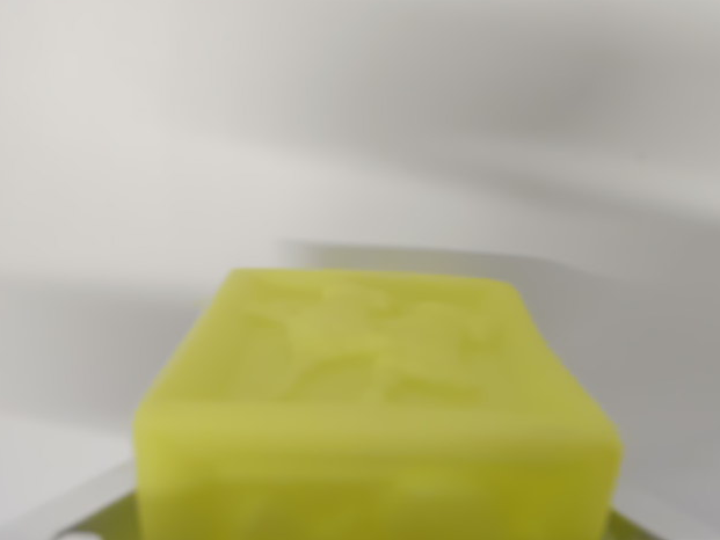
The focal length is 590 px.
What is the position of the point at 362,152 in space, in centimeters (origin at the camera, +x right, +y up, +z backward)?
(0.1, 2.5, -12.6)

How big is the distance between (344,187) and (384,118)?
0.055ft

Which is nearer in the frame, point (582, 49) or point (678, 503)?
point (582, 49)

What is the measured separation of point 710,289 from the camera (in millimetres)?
131

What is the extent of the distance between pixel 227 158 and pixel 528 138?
6.4cm

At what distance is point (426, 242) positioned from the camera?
0.432 ft

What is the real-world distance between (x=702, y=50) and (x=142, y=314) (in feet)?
0.438

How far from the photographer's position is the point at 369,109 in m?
0.123

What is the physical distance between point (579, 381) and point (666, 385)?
2.0 cm

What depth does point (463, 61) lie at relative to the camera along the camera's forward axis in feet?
0.392

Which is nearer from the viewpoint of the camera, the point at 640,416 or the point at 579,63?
the point at 579,63

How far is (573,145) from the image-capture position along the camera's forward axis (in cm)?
12.4

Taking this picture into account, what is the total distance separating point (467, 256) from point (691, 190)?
0.049 metres

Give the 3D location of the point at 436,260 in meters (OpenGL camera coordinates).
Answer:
(0.017, 0.002, -0.133)

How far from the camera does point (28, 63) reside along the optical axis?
0.124m

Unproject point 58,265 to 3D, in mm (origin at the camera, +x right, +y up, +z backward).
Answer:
(-69, 1, -137)

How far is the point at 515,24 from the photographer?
0.117 metres

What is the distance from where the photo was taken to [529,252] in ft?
0.429

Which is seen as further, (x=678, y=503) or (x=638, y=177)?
(x=678, y=503)

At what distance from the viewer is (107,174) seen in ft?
0.426
